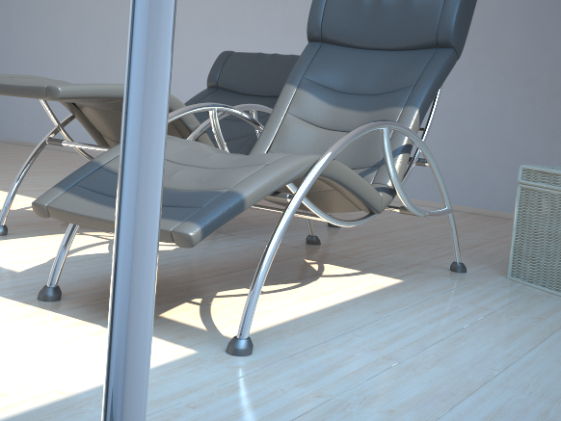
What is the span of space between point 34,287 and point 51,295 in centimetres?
19

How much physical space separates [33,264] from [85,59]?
498cm

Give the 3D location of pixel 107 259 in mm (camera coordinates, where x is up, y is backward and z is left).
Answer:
(-199, -3498, 703)

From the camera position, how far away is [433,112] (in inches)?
138

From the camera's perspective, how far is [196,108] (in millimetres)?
3298

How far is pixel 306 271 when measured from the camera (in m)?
3.60

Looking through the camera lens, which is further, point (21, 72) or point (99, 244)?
point (21, 72)

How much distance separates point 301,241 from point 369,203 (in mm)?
1274

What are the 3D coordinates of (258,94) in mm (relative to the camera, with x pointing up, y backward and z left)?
(641, -4713, 120)

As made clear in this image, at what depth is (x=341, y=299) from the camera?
10.4 ft

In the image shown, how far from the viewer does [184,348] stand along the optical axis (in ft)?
7.95

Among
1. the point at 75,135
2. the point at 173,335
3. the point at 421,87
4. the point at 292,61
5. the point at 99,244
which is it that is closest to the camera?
the point at 173,335

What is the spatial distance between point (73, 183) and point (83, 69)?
5571 mm

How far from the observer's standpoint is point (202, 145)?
3030 mm

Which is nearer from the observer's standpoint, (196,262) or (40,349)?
(40,349)

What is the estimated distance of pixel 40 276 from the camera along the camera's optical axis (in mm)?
3127

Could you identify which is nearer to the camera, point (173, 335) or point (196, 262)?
point (173, 335)

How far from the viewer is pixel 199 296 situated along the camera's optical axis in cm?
302

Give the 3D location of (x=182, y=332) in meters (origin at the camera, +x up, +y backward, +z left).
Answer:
(-0.36, -2.57, 0.29)

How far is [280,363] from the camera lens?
2.36 metres

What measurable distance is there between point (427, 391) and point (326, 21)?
208 cm

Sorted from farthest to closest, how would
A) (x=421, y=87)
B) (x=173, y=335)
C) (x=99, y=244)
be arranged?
(x=99, y=244) → (x=421, y=87) → (x=173, y=335)

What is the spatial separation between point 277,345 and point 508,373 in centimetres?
66
